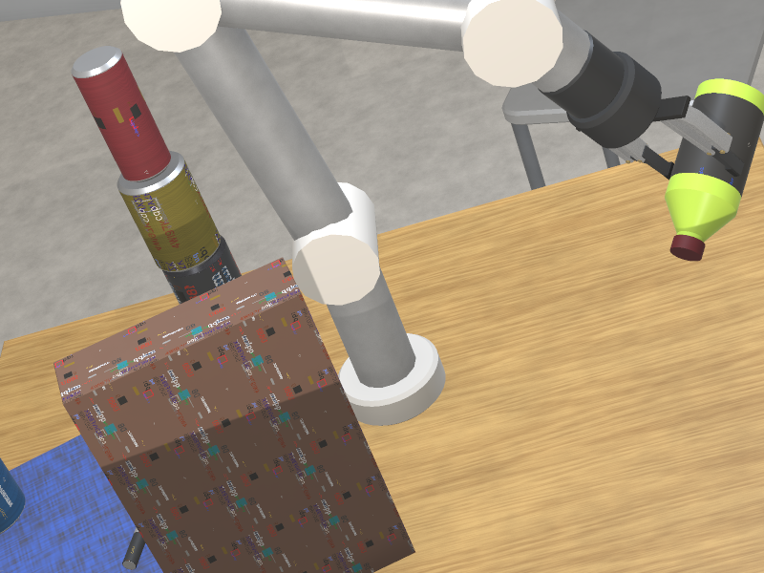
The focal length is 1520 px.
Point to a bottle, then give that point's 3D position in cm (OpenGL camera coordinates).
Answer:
(705,178), at (29.5, 9.9, -138.4)

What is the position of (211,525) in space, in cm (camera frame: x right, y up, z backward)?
(-14.5, -20.3, -128.8)

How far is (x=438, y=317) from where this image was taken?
1633mm

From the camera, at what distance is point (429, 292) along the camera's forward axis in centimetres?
167.2

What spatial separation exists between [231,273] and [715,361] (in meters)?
0.51

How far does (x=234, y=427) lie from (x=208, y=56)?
0.32m

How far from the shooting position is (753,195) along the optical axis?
5.343ft

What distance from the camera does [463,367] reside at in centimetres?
155.7

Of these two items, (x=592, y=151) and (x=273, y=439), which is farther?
(x=592, y=151)

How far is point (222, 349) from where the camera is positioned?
3.935ft

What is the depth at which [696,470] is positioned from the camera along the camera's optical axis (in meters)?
1.35

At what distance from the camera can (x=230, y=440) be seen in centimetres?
124.8

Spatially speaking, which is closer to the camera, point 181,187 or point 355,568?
point 355,568

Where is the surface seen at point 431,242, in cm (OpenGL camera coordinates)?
(5.7, 5.1, -174.5)

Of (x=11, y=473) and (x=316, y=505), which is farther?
(x=11, y=473)

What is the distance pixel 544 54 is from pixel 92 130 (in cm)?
310.3

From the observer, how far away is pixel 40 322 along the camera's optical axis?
351.3 centimetres

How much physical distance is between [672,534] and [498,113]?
7.816 feet
